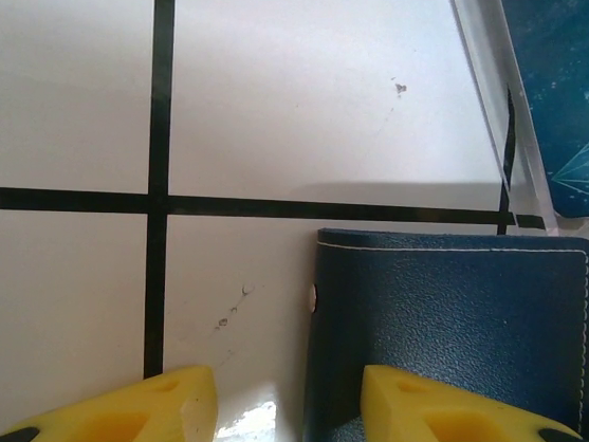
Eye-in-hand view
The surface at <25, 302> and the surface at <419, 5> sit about 4.4 inches from each other.
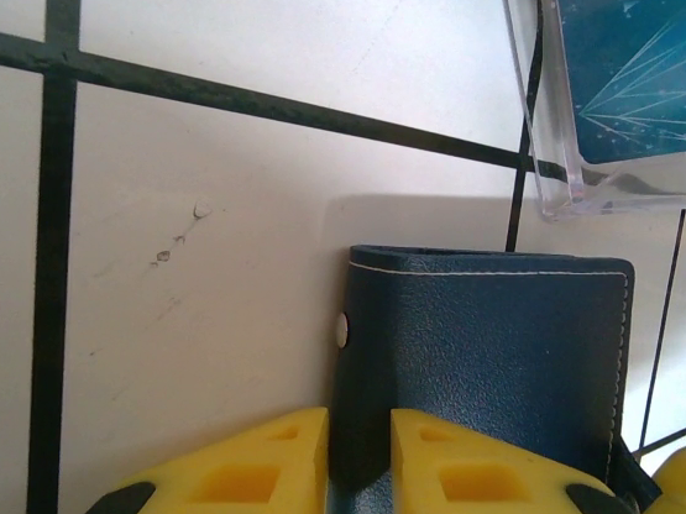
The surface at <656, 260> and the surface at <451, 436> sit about 5.4 inches from each other.
